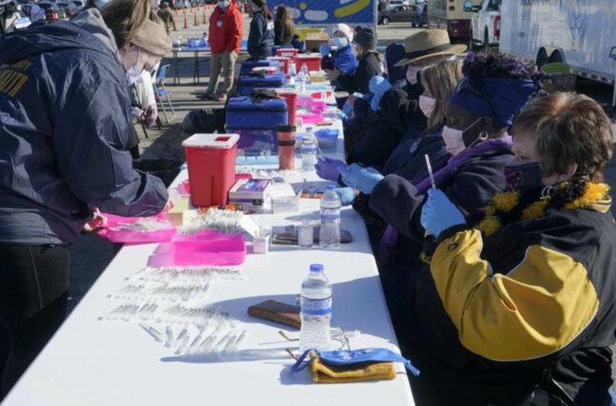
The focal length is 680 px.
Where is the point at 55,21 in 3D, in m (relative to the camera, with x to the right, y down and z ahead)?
(-0.78, -0.56, 2.11)

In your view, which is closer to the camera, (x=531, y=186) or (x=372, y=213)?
(x=531, y=186)

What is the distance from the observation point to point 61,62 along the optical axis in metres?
1.96

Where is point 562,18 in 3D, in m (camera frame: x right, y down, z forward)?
(4.05, -2.94, 10.80)

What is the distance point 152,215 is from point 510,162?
124 cm

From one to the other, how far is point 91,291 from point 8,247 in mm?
278

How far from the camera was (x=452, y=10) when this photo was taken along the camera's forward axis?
23000mm

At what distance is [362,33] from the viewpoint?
7426 mm

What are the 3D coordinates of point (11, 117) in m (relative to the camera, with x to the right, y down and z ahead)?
(-0.86, -0.25, 1.98)

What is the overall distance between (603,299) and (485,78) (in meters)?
1.04

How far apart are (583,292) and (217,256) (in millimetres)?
1170

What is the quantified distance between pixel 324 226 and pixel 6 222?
3.54ft

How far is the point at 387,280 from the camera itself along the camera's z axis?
272 centimetres

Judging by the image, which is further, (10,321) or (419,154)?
(419,154)

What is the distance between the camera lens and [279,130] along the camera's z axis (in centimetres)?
347

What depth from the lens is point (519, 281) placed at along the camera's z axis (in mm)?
1612

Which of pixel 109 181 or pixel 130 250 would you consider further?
pixel 130 250

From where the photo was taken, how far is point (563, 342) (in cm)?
162

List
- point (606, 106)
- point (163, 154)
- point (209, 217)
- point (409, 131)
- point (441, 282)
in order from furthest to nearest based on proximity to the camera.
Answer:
point (606, 106) > point (163, 154) > point (409, 131) > point (209, 217) > point (441, 282)

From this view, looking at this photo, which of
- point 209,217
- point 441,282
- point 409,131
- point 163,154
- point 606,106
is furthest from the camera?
point 606,106

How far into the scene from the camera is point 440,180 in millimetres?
2389

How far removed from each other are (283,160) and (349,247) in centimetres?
118

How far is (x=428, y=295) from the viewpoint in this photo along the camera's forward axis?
6.57 ft
